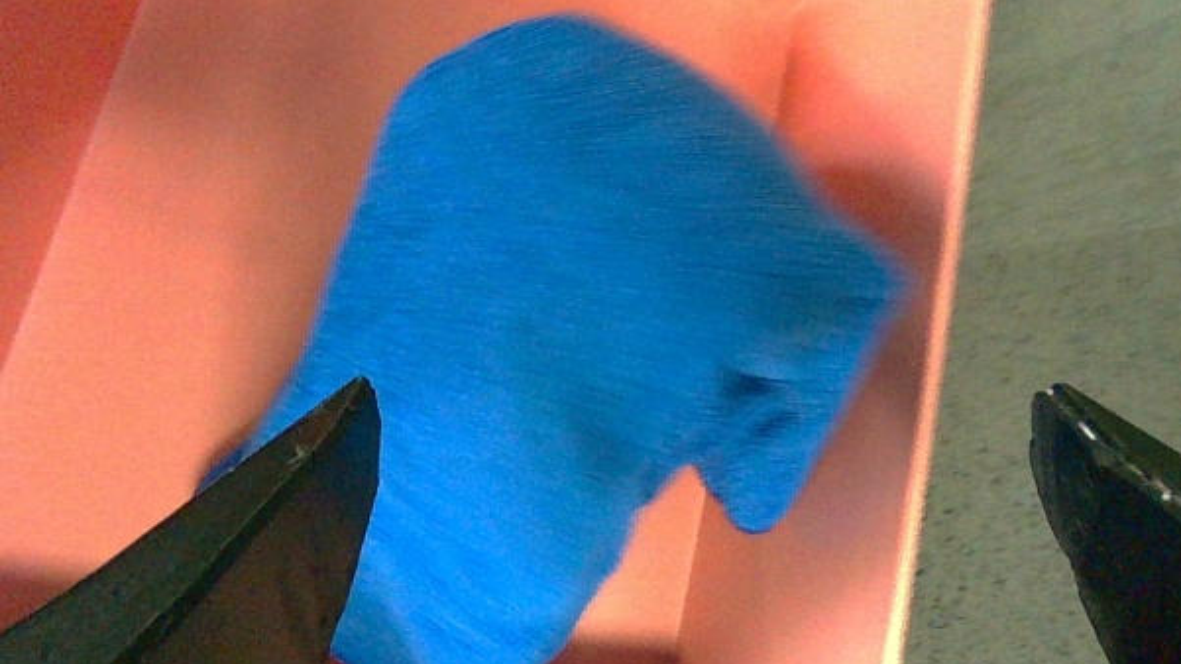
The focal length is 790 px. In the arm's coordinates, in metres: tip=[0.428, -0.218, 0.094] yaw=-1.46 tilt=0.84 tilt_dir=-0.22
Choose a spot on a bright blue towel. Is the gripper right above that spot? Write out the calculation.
Bright blue towel: pixel (592, 289)
Going straight down, the gripper lands at: (523, 414)
Error right in the image ≈ 0.013 m
Error up in the image ≈ 0.030 m
Image right, in the arm's axes = (cos(yaw), sin(yaw)) = (cos(-1.46), sin(-1.46)) = (0.111, -0.994)
Image up, in the arm's axes = (-sin(yaw), cos(yaw)) = (0.994, 0.111)
Move = error right × image right + error up × image up = 0.013 × (0.111, -0.994) + 0.030 × (0.994, 0.111) = (0.031, -0.010) m
Target = tip + move = (0.428, -0.218) + (0.031, -0.010) = (0.459, -0.228) m
Length of the move = √(0.031² + (-0.010)²) = 0.033 m
Lined up (within 0.02 m)? 0.033 ≥ 0.02, so no
